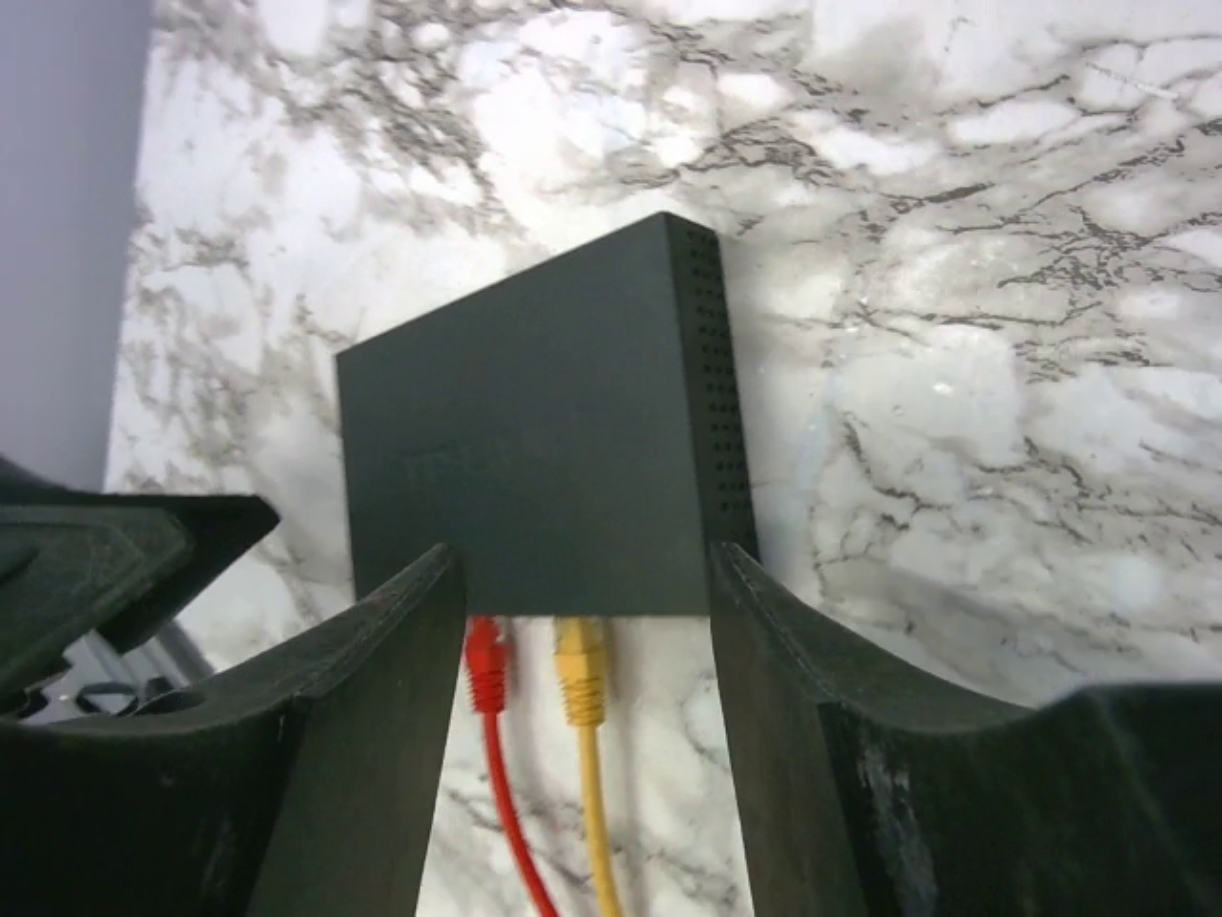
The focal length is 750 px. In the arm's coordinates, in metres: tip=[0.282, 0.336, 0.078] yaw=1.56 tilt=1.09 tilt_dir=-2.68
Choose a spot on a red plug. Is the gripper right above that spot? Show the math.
Red plug: at (485, 654)
Spot straight below the gripper: (697, 549)
Gap right in the picture ≈ -0.091 m
Gap up in the picture ≈ -0.038 m
Picture right, in the arm's axes = (cos(yaw), sin(yaw)) = (cos(1.56), sin(1.56)) = (0.011, 1.000)
Picture up, in the arm's axes = (-sin(yaw), cos(yaw)) = (-1.000, 0.011)
Move = gap right × picture right + gap up × picture up = -0.091 × (0.011, 1.000) + (-0.038) × (-1.000, 0.011) = (0.037, -0.091) m
Target = tip + move = (0.282, 0.336) + (0.037, -0.091) = (0.319, 0.245) m
Distance to move = √(0.037² + (-0.091)²) = 0.098 m
Lined up (within 0.02 m)? 0.098 ≥ 0.02, so no
